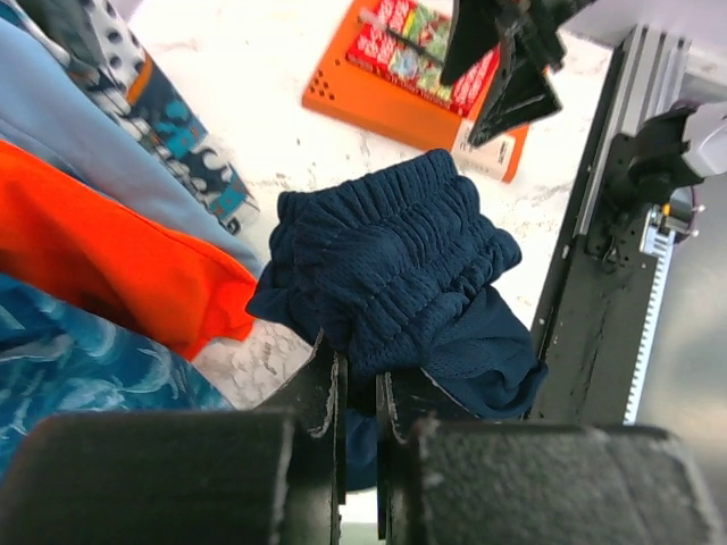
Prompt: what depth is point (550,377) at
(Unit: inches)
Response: ~22 in.

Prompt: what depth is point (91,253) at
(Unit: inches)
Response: ~11 in.

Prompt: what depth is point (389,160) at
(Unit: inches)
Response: ~25 in.

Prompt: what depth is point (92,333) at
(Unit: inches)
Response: ~11 in.

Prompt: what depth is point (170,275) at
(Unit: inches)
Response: ~15 in.

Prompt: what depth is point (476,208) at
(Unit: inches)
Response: ~6 in.

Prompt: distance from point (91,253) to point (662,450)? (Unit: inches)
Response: ~13 in.

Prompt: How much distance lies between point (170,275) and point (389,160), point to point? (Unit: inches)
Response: ~14 in.

